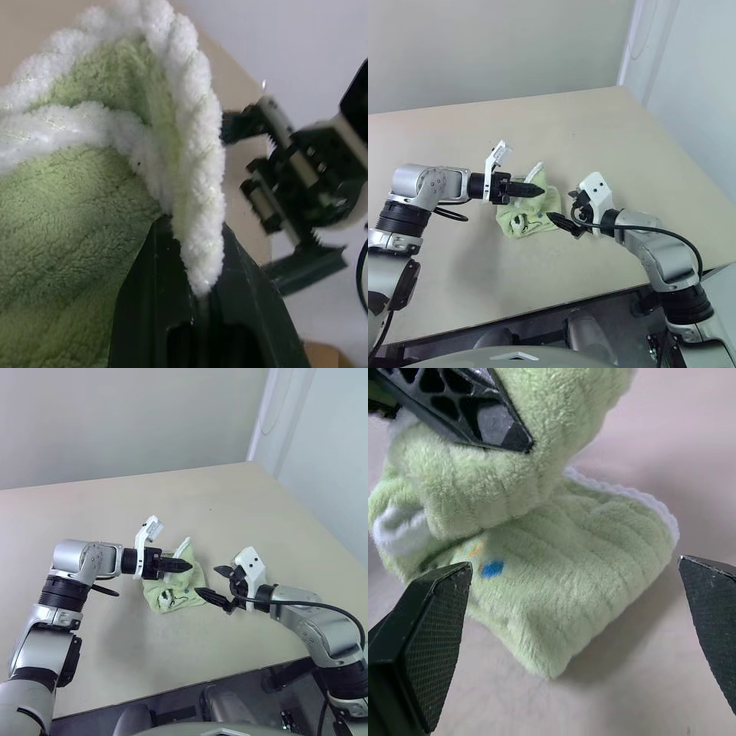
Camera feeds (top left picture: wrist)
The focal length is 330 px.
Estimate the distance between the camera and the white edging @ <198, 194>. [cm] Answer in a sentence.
The white edging @ <198, 194> has a depth from the camera of 6 centimeters.
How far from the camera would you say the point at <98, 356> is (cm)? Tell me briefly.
The depth at the point at <98, 356> is 7 centimeters.
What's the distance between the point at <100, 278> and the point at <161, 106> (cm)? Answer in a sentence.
The vector from the point at <100, 278> to the point at <161, 106> has a length of 5 centimeters.
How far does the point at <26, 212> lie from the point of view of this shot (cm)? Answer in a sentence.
The point at <26, 212> has a depth from the camera of 9 centimeters.
